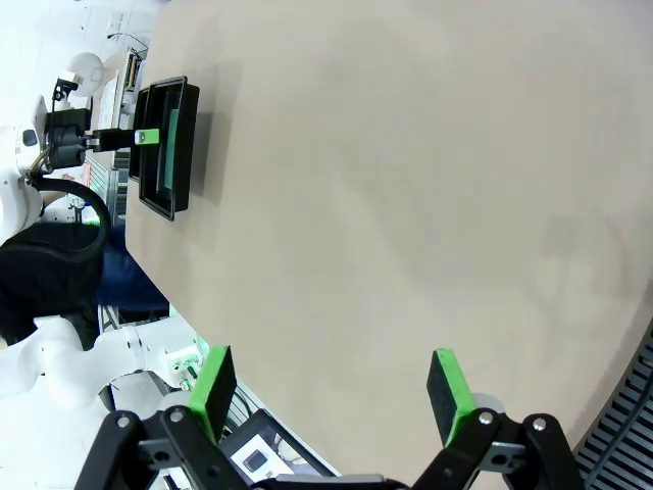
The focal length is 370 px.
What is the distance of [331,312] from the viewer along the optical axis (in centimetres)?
34.1

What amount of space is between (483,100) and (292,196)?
20.9cm

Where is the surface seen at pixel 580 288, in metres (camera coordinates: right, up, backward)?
(0.158, -0.021, -0.188)

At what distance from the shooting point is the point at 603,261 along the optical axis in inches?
6.94

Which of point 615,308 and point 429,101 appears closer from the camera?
point 615,308

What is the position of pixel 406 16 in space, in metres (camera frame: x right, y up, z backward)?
(0.067, 0.196, -0.253)

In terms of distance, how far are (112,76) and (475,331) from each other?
199.5 centimetres

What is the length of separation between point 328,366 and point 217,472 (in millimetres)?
285

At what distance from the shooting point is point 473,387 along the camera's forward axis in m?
0.24

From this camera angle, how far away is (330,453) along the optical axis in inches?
14.12

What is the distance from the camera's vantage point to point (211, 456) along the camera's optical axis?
2.95 inches

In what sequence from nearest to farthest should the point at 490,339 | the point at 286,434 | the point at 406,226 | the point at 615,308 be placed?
the point at 615,308 < the point at 490,339 < the point at 406,226 < the point at 286,434

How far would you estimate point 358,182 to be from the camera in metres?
0.31

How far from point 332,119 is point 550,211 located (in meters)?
0.21

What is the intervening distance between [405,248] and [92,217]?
184.5 centimetres

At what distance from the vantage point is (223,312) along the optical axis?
48.3cm

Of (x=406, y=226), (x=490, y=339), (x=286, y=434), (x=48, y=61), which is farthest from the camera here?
(x=48, y=61)

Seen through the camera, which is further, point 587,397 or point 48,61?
point 48,61

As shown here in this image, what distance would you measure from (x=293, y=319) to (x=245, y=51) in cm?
33.6

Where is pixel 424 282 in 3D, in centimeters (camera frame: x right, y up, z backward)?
(7.5, -2.1, -26.9)

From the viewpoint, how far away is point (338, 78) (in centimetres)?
31.1

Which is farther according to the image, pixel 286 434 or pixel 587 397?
pixel 286 434

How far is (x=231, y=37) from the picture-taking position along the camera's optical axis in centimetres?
43.5
